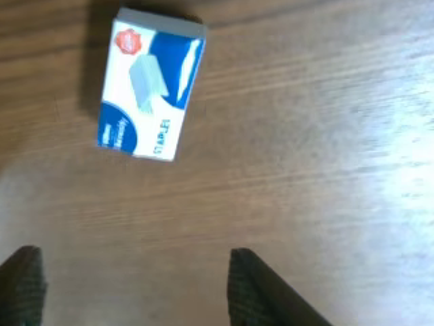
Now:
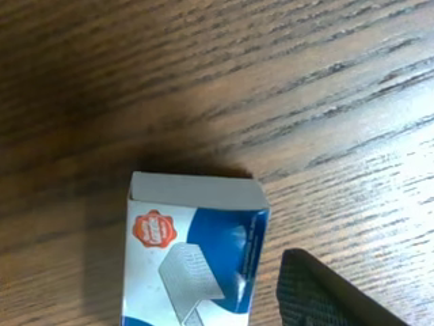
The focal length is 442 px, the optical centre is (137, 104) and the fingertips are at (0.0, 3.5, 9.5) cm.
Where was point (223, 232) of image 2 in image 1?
[172, 50]
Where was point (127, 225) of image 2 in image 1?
[112, 37]
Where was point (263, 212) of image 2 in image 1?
[201, 41]
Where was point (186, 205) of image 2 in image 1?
[150, 28]
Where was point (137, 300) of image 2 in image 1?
[112, 91]
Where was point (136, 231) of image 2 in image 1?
[117, 41]
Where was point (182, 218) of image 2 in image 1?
[147, 36]
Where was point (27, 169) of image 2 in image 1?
out of view
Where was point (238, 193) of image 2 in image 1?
[187, 27]
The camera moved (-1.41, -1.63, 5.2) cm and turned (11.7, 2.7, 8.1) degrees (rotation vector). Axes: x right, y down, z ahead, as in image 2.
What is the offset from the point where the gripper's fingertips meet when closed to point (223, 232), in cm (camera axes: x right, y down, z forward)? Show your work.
Match in image 1: (172, 50)
Lens distortion: small
Without the rotation = (172, 50) rotated by (-11.7, -2.7, -8.1) degrees = (149, 137)
Shift in y = 137 - 232 = -95 px
Pixels from centre = 137 - 104 = 33 px
Depth = (focal length · move down - pixels from centre · move ahead) / shift = (442 · (-1.63) - 33 · 5.2) / (-95) = (-720.46 - 171.6) / (-95) = -892.06 / (-95) = 9.4 cm
Right of the camera = (x - centre x) · depth / focal length = (223 - 137) · 9.4 / 442 = 1.8 cm
Down from the camera = (y - centre y) · depth / focal length = (232 - 104) · 9.4 / 442 = 2.7 cm
Offset = (right, down, depth) - fingertips = (1.8, 2.7, 9.4) - (0.0, 3.5, 9.5) = (1.8, -0.8, -0.1) cm
Is that point where the fingertips would close? yes
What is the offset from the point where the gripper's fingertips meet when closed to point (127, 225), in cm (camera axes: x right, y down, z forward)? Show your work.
Match in image 1: (112, 37)
Lens distortion: small
Without the rotation = (112, 37) rotated by (-11.7, -2.7, -8.1) degrees = (89, 133)
Shift in y = 133 - 225 = -92 px
Pixels from centre = 133 - 104 = 29 px
Depth = (focal length · move down - pixels from centre · move ahead) / shift = (442 · (-1.63) - 29 · 5.2) / (-92) = (-720.46 - 150.8) / (-92) = -871.26 / (-92) = 9.5 cm
Right of the camera = (x - centre x) · depth / focal length = (127 - 137) · 9.5 / 442 = -0.2 cm
Down from the camera = (y - centre y) · depth / focal length = (225 - 104) · 9.5 / 442 = 2.6 cm
Offset = (right, down, depth) - fingertips = (-0.2, 2.6, 9.5) - (0.0, 3.5, 9.5) = (-0.2, -0.9, 0.0) cm
Is that point where the fingertips would close? yes
